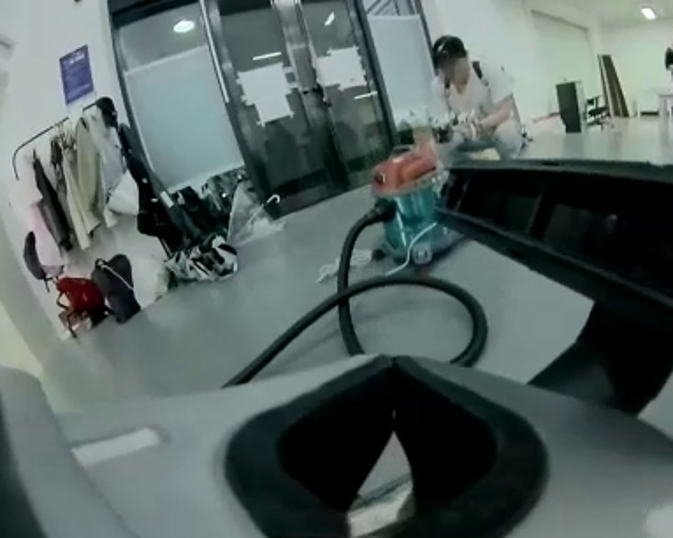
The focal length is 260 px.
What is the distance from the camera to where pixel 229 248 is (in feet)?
5.803

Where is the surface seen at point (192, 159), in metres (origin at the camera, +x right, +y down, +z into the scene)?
(-1.432, -1.000, 2.365)

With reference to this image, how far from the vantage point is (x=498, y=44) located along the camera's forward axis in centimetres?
250.4

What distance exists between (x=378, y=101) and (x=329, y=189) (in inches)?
47.50

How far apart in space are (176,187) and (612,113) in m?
8.770

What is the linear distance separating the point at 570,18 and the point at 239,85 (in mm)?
6930

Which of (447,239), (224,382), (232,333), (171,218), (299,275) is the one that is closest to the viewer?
(224,382)

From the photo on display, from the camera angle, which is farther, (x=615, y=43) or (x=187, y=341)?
(x=615, y=43)

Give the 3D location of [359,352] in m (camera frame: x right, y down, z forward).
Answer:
(0.058, 0.234, 0.739)

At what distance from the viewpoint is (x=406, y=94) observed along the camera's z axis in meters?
2.791

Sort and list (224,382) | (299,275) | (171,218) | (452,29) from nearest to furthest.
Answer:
(224,382) < (299,275) < (171,218) < (452,29)

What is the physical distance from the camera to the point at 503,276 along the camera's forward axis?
2.605 feet

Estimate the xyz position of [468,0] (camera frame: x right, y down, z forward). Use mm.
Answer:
(1582, -3563, 2150)

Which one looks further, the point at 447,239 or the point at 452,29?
the point at 452,29

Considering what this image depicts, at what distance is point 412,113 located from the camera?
289.7 cm

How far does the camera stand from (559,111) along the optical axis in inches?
122.34

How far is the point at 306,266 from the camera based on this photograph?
1.470 metres

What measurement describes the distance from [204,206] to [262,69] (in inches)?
57.99

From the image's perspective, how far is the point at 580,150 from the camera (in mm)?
1681

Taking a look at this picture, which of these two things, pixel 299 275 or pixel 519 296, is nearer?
pixel 519 296

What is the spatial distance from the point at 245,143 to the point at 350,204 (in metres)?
1.223

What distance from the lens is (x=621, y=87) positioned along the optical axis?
9.902ft

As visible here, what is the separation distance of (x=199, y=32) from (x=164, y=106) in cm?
79.8
